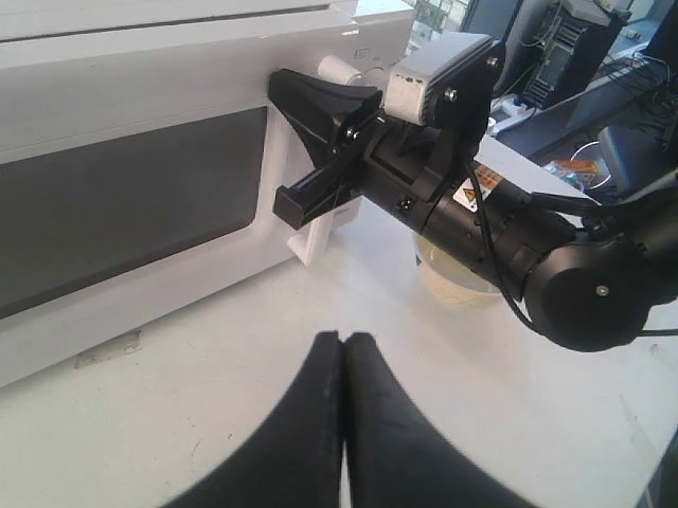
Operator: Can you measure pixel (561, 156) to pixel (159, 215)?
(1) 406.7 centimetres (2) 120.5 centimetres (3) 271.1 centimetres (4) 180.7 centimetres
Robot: (3)
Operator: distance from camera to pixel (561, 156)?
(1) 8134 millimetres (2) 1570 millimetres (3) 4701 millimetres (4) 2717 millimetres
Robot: (4)
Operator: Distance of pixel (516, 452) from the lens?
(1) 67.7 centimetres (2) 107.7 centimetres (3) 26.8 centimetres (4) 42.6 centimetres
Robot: (4)
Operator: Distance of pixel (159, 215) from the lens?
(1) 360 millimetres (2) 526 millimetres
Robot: (1)
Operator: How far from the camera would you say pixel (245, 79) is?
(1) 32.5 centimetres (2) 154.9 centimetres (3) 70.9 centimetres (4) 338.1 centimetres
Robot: (1)
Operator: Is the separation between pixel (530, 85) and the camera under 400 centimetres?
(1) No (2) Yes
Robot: (2)
